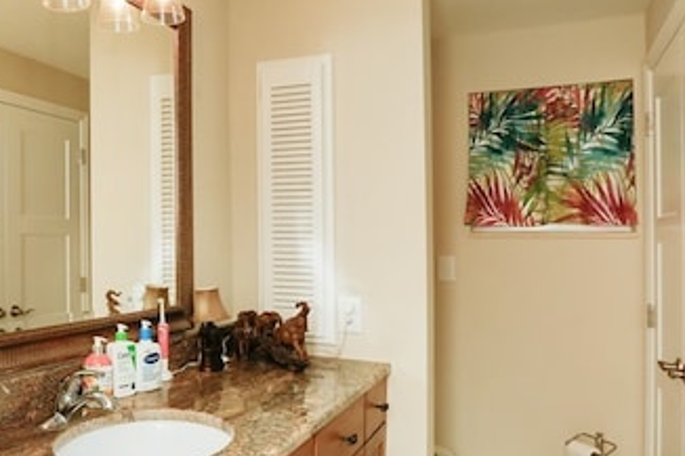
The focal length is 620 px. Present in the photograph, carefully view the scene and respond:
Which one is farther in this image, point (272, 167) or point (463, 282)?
point (463, 282)

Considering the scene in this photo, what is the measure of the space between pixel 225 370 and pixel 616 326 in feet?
6.08

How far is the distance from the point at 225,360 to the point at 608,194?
1854 mm

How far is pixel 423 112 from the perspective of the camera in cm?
222

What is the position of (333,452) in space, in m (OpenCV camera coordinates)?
(-0.03, 0.59, 1.61)

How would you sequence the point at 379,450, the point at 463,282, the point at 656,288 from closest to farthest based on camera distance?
the point at 379,450
the point at 656,288
the point at 463,282

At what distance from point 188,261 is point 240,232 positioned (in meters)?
0.36

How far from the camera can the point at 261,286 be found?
91.8 inches

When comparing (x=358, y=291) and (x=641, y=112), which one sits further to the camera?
(x=641, y=112)

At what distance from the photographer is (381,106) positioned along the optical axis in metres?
2.25

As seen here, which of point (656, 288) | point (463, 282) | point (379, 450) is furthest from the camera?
point (463, 282)

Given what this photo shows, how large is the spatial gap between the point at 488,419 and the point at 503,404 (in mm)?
101

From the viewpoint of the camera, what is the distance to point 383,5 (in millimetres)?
2275

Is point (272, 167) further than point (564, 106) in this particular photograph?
No

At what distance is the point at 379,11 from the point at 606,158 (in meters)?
1.29

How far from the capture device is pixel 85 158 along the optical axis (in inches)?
61.6

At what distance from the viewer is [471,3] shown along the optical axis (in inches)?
110

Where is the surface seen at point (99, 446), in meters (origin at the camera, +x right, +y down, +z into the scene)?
(-0.55, 0.50, 1.30)

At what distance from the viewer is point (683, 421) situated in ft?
7.18

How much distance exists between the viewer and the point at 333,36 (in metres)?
2.33

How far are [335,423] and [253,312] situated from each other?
0.71 m

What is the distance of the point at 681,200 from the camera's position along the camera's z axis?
2248mm

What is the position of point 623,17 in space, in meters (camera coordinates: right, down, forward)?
(1.14, -0.87, 3.03)
